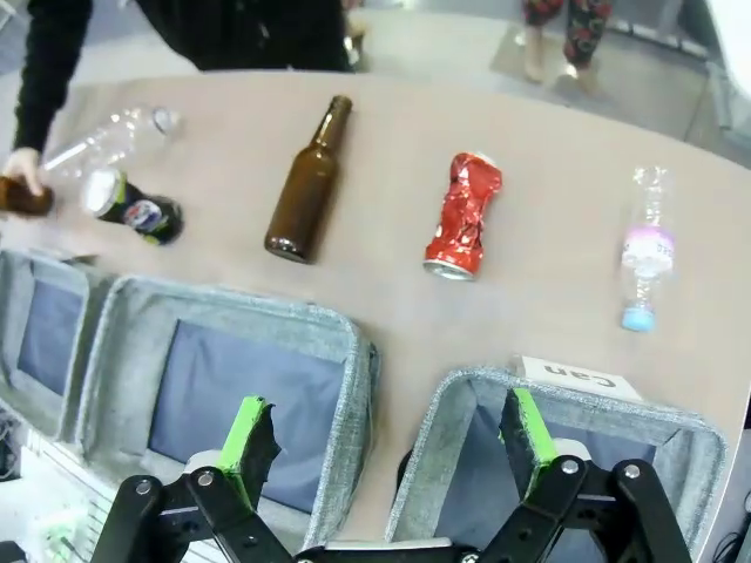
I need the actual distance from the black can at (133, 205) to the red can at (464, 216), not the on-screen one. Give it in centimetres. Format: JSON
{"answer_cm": 36}
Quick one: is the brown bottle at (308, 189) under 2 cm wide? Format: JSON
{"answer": false}
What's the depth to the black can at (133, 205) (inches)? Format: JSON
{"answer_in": 17}
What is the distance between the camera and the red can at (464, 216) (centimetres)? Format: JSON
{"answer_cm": 39}
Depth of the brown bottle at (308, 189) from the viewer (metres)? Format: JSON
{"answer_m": 0.43}
